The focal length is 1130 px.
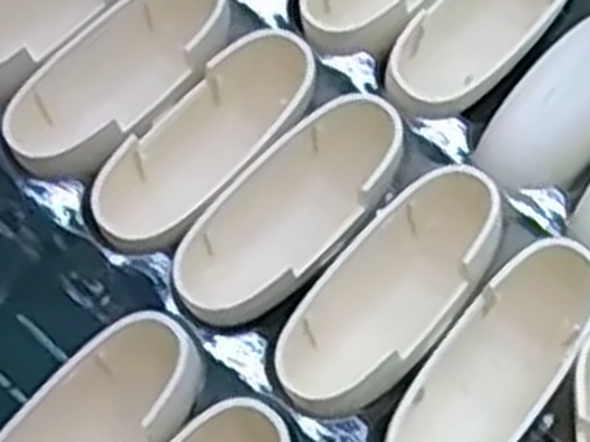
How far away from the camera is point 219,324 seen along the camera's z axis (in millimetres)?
268

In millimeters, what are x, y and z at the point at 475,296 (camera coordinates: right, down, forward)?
(43, 18, 266)

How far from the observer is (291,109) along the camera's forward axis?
287 mm

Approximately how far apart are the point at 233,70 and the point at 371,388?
9.2 cm

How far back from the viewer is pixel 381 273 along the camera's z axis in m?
0.287

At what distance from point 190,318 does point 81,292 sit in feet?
0.141

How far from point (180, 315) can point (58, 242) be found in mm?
54

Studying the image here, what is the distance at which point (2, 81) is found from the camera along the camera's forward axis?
29.7 cm

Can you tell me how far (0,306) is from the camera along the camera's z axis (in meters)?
0.297

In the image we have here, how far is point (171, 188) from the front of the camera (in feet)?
0.946

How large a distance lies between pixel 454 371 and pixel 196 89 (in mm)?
99

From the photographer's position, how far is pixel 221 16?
0.300 m

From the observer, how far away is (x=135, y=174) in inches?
11.23

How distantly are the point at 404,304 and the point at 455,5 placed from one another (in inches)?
3.27

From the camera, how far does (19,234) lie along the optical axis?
0.306 metres

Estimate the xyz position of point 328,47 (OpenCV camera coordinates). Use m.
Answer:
(0.009, -0.047, 0.301)

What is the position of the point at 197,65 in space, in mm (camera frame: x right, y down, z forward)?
(-25, -41, 296)

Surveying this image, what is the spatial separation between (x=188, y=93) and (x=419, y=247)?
72 millimetres
